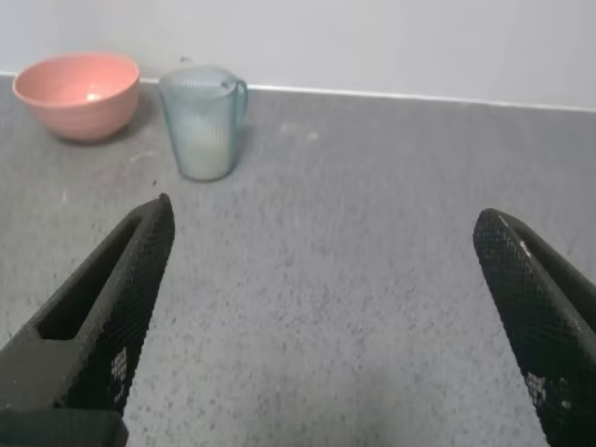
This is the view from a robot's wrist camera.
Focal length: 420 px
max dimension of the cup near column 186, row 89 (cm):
12.9
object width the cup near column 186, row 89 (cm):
7.8
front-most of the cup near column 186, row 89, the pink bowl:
cup
